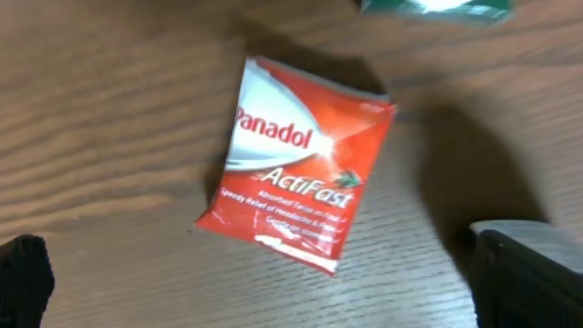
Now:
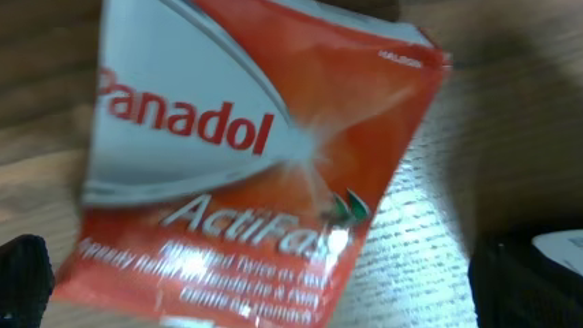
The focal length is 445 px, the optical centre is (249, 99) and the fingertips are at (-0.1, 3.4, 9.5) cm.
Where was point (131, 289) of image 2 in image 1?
[242, 215]
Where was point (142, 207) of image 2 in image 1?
[251, 171]
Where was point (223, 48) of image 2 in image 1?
[291, 100]
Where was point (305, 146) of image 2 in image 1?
[327, 145]
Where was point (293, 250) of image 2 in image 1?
[321, 200]
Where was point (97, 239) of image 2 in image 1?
[228, 188]
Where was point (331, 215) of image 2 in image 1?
[340, 181]
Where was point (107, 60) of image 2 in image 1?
[241, 104]
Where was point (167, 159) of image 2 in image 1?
[264, 148]
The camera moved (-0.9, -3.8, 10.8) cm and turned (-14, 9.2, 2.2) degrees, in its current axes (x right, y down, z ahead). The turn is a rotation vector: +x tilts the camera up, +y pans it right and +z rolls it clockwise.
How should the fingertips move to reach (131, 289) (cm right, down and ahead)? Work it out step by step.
Same point in image 1: (242, 215)
Lens distortion: small
Corrected for the turn = (242, 215) rotated by (14, -9.2, -2.2) degrees = (173, 106)
Parallax in y = 106 − 289 = -183 px
Pixels from centre = 106 − 99 = 7 px
Depth = (focal length × move down − pixels from centre × move ahead) ÷ parallax = (445 × (-3.8) − 7 × 10.8) ÷ (-183) = (-1691 − 75.6) ÷ (-183) = -1766.6 ÷ (-183) = 9.7 cm
Right of the camera = (x − centre x) × depth ÷ focal length = (131 − 249) × 9.7 ÷ 445 = -2.6 cm
Down from the camera = (y − centre y) × depth ÷ focal length = (289 − 99) × 9.7 ÷ 445 = 4.1 cm
From the fingertips = (right, down, depth) − fingertips = (-2.6, 4.1, 9.7) − (-0.1, 3.4, 9.5) = (-2.5, 0.7, 0.2) cm
Between the fingers? maybe
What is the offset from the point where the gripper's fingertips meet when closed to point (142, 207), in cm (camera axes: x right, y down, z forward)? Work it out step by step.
Same point in image 1: (251, 171)
Lens distortion: small
Corrected for the turn = (251, 171) rotated by (14, -9.2, -2.2) degrees = (180, 63)
Parallax in y = 63 − 207 = -144 px
Pixels from centre = 63 − 99 = -36 px
Depth = (focal length × move down − pixels from centre × move ahead) ÷ parallax = (445 × (-3.8) − (-36) × 10.8) ÷ (-144) = (-1691 − (-388.8)) ÷ (-144) = -1302.2 ÷ (-144) = 9.0 cm
Right of the camera = (x − centre x) × depth ÷ focal length = (142 − 249) × 9.0 ÷ 445 = -2.2 cm
Down from the camera = (y − centre y) × depth ÷ focal length = (207 − 99) × 9.0 ÷ 445 = 2.2 cm
From the fingertips = (right, down, depth) − fingertips = (-2.2, 2.2, 9.0) − (-0.1, 3.4, 9.5) = (-2.1, -1.2, -0.5) cm
Between the fingers? maybe
